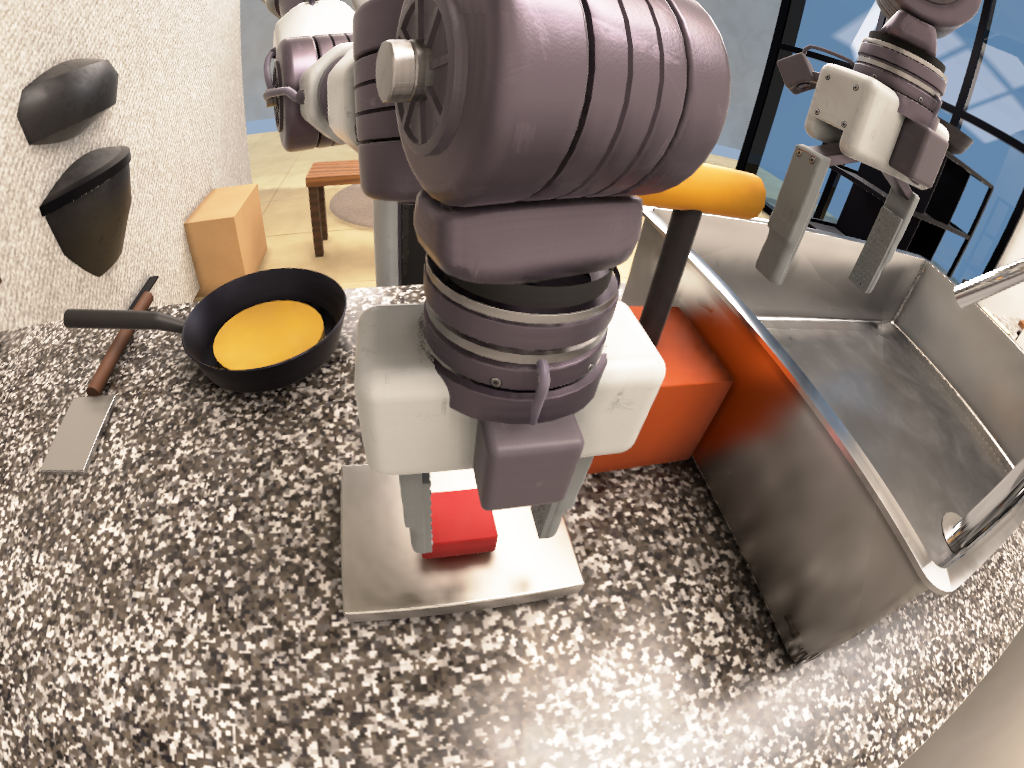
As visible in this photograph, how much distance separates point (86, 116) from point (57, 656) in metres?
1.348

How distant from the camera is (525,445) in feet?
0.471

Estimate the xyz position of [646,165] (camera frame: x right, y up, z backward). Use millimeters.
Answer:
(33, 54, -104)

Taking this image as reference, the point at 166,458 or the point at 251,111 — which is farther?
the point at 251,111

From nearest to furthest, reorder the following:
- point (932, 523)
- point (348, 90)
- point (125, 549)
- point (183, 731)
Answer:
point (348, 90), point (183, 731), point (125, 549), point (932, 523)

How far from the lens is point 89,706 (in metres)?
0.173

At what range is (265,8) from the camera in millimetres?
3818

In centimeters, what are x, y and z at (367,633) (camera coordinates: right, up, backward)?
(-9.4, -16.2, -26.8)

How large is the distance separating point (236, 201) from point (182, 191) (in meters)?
0.284

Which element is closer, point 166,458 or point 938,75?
point 938,75

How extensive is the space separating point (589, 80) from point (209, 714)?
35.9 cm

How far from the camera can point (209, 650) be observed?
23.4 cm

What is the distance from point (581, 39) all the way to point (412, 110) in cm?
4.8

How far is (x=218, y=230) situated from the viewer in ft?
5.747

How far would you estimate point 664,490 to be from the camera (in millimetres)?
382

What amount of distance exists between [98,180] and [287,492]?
4.216ft

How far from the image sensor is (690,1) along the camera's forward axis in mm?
88

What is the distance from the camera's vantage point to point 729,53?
5264 millimetres

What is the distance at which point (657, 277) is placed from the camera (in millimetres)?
319

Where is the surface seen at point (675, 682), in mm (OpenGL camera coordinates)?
(110, -201, -261)

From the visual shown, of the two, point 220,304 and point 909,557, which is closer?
point 909,557

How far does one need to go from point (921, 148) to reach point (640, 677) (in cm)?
37.5

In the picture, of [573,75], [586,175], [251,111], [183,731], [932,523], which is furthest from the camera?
[251,111]
